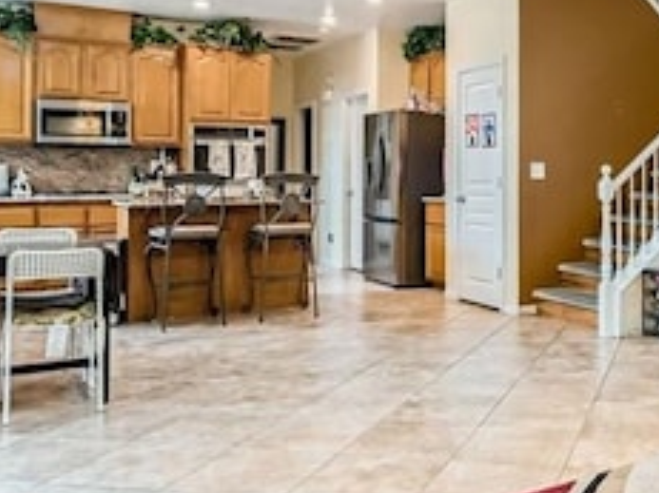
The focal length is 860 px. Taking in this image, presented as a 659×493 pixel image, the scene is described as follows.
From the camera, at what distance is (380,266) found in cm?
886

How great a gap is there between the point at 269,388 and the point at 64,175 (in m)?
5.02

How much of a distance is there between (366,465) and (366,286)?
17.3 feet

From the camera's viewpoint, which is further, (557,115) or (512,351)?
(557,115)

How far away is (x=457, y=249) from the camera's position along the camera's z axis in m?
7.55

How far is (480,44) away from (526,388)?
3645 millimetres

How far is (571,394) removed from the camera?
4.26 metres

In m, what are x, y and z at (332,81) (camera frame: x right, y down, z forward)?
(0.08, -1.97, 10.48)

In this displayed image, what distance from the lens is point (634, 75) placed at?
7.01m

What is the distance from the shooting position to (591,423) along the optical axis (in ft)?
12.4

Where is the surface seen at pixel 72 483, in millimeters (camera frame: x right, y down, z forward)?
(-848, 821, 3508)

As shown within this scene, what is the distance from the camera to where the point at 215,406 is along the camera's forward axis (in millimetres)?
4440

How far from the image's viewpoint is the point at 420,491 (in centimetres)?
311

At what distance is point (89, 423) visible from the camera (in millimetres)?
4303

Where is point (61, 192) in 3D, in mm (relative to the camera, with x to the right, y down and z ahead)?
(-2369, -548, 9025)

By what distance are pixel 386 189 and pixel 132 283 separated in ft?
8.96

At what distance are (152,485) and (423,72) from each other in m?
6.22

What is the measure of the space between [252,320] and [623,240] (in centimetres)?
283

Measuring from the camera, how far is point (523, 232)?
6.72 meters
